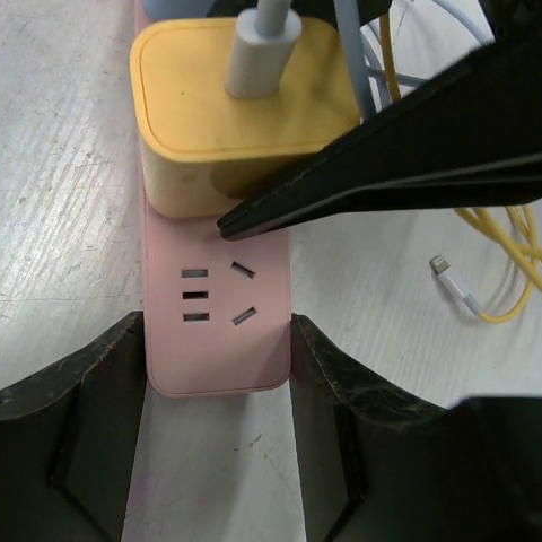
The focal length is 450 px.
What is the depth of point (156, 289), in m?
0.129
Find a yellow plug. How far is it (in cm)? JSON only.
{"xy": [211, 143], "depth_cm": 7.9}
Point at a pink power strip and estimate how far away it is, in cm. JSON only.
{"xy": [216, 293], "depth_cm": 13.2}
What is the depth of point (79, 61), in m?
0.153
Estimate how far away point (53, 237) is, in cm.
14.6
